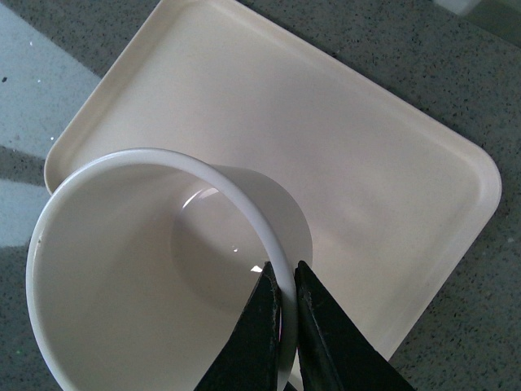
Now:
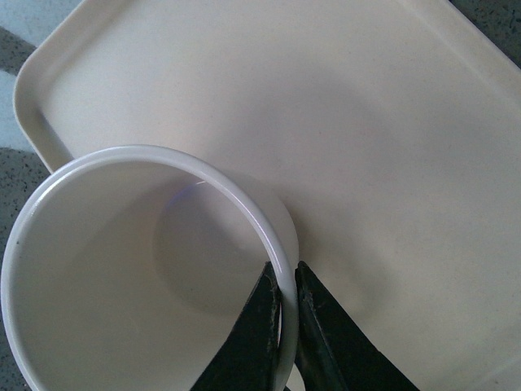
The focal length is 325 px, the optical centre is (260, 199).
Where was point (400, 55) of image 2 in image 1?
[313, 93]
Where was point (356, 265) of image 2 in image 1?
[320, 235]
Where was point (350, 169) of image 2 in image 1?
[299, 172]
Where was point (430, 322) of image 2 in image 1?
[378, 260]
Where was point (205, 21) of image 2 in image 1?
[178, 97]
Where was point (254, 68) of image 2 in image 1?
[219, 120]
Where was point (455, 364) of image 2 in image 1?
[401, 283]
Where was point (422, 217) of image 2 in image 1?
[353, 191]
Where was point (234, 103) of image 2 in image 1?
[211, 146]
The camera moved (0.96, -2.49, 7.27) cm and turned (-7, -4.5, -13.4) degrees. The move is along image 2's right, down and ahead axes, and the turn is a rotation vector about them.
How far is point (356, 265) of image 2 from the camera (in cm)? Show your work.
Same point in image 1: (320, 235)
Lens distortion: small
Without the rotation = (320, 235) rotated by (7, 4.5, 13.4) degrees = (340, 212)
Shift in y = 212 - 265 = -53 px
Pixels from centre = 212 - 199 = 13 px
Depth = (focal length × move down - pixels from centre × move ahead) / shift = (325 × (-2.49) - 13 × 7.27) / (-53) = (-809.25 - 94.51) / (-53) = -903.76 / (-53) = 17.1 cm
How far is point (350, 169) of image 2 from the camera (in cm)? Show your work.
Same point in image 1: (299, 172)
Lens distortion: small
Without the rotation = (299, 172) rotated by (7, 4.5, 13.4) degrees = (336, 144)
Shift in y = 144 - 169 = -25 px
Pixels from centre = 144 - 199 = -55 px
Depth = (focal length × move down - pixels from centre × move ahead) / shift = (325 × (-2.49) - (-55) × 7.27) / (-25) = (-809.25 - (-399.85)) / (-25) = -409.4 / (-25) = 16.4 cm
